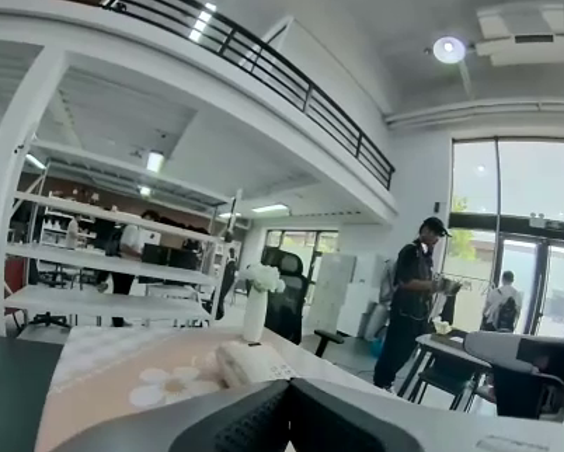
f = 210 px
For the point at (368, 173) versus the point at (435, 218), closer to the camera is the point at (435, 218).
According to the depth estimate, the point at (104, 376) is 28 centimetres from the camera.
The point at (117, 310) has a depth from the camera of 146 centimetres.
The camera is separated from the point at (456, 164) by 355 centimetres.
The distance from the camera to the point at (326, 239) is 529 centimetres.
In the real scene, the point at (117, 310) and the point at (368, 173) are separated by 363 centimetres, point to point.
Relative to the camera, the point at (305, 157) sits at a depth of 254 centimetres.
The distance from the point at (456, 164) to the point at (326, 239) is 335 centimetres.
